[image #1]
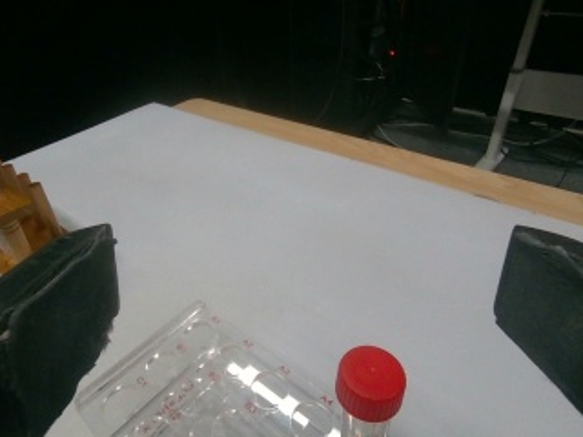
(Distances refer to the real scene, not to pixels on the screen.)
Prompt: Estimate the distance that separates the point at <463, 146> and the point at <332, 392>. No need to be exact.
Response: 72 in.

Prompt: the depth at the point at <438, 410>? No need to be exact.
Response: 10 in.

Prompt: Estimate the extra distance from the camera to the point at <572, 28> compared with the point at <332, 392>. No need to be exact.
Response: 51 in.

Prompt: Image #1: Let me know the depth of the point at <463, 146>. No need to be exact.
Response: 73 in.

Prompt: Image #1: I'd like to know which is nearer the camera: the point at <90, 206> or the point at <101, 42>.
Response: The point at <90, 206>.

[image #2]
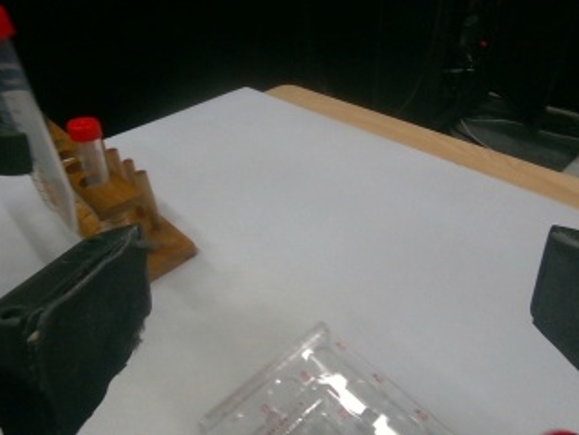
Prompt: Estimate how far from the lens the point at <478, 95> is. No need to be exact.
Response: 77 in.

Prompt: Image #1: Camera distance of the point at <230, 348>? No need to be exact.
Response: 8 in.

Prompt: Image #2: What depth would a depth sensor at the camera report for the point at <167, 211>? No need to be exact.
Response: 16 in.

